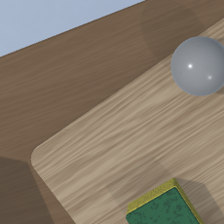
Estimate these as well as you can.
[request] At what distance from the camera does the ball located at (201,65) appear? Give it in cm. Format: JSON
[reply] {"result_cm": 36.8}
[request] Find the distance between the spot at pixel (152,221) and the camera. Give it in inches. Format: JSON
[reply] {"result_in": 16.9}
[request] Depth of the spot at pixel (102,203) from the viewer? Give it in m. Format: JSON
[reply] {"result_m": 0.466}
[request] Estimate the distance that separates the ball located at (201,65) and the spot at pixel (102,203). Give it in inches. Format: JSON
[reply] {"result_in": 7.6}
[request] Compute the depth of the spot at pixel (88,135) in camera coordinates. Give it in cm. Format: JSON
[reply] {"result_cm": 45.2}
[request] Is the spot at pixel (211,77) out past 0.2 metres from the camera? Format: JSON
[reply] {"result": true}
